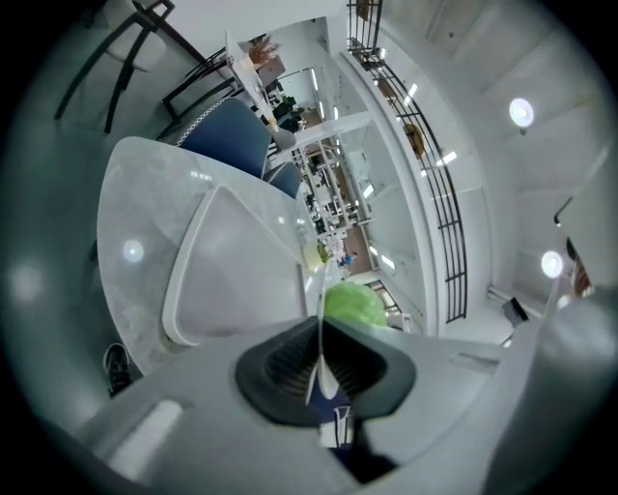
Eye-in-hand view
(1) Along the viewing direction, how far away is pixel column 245, row 198?
A: 2.4 feet
B: 0.6 feet
C: 1.2 feet
D: 4.9 feet
Solution: C
(2) Along the viewing direction, how far away is pixel column 430, row 249?
A: 8.4 feet
B: 5.8 feet
Solution: A
(3) Along the viewing direction, how far away is pixel column 403, row 176?
A: 16.3 feet
B: 11.4 feet
C: 7.9 feet
Solution: C
(4) Along the viewing direction, how far away is pixel column 424, row 207?
A: 7.8 feet
B: 13.0 feet
Solution: A
(5) Along the viewing direction, how far away is pixel column 430, row 318?
A: 9.1 feet
B: 4.3 feet
Solution: A
